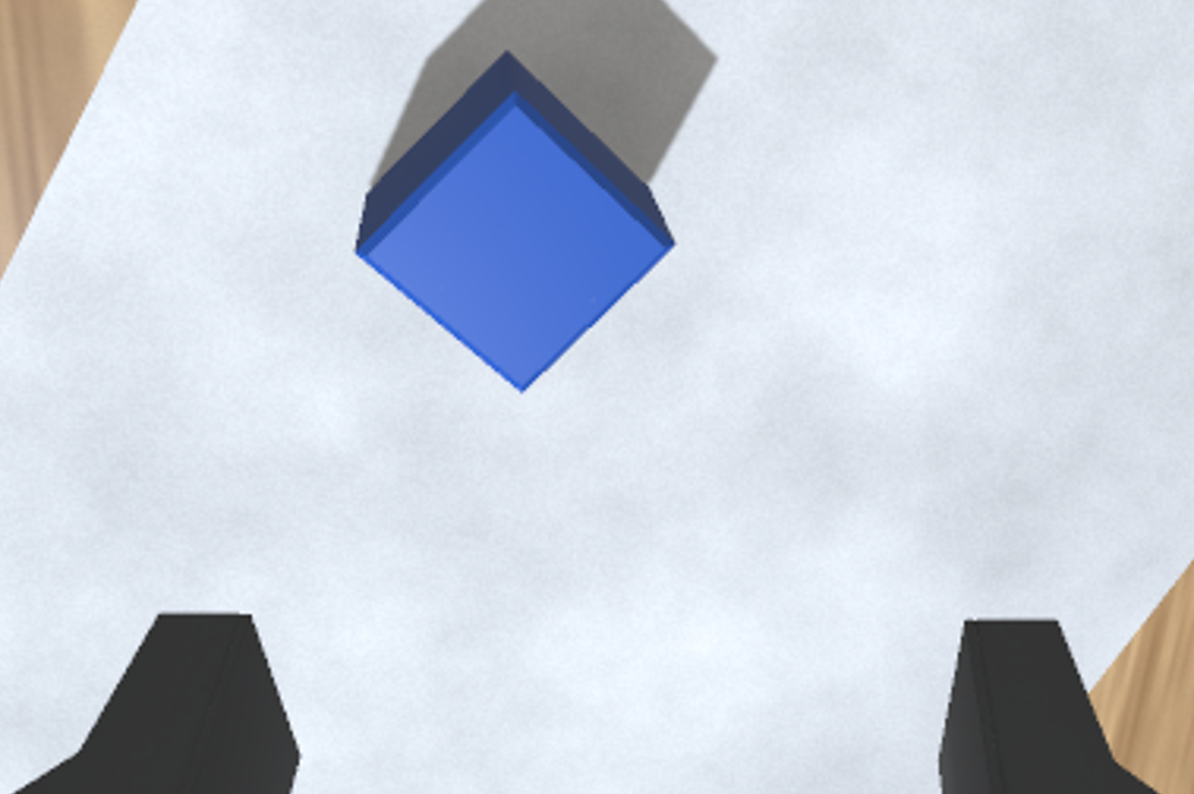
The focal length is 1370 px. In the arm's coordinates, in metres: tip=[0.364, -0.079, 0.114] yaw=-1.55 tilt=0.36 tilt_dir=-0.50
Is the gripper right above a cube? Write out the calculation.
Cube: pixel (511, 225)
Where the gripper would land: (546, 303)
Gap right in the image ≈ -0.005 m
Gap up in the image ≈ 0.012 m
Image right, in the arm's axes = (cos(yaw), sin(yaw)) = (cos(-1.55), sin(-1.55)) = (0.021, -1.000)
Image up, in the arm's axes = (-sin(yaw), cos(yaw)) = (1.000, 0.021)
Move = gap right × image right + gap up × image up = -0.005 × (0.021, -1.000) + 0.012 × (1.000, 0.021) = (0.012, 0.005) m
Goal = tip + move = (0.364, -0.079) + (0.012, 0.005) = (0.376, -0.074) m
Distance to move = √(0.012² + 0.005²) = 0.013 m
Lined up (within 0.02 m)? 0.013 < 0.02, so yes
